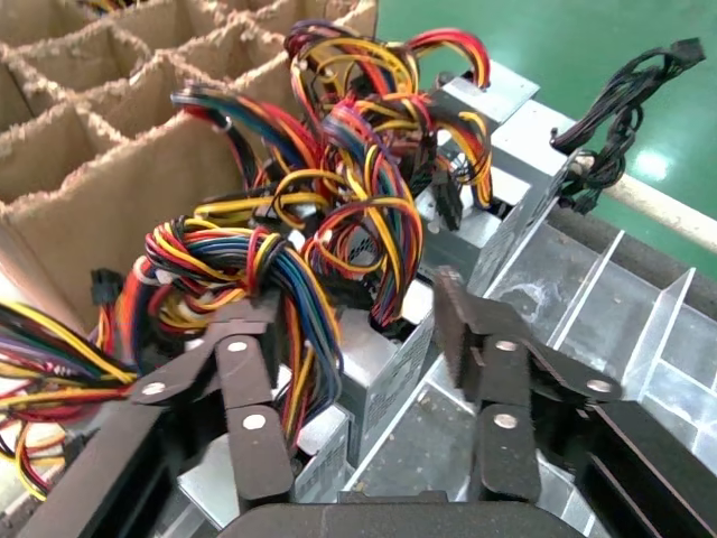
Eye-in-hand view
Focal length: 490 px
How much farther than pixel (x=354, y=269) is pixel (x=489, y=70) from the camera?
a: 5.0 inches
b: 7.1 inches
b
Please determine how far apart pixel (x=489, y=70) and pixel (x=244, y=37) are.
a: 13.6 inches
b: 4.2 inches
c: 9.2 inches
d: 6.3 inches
c
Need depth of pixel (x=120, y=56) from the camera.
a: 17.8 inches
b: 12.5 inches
a
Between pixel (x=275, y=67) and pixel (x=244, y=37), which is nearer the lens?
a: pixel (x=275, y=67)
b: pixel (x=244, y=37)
a
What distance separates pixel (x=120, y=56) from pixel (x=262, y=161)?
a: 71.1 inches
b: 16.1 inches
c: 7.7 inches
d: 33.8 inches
c
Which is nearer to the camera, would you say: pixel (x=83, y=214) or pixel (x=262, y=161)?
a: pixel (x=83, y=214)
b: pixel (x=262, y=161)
a
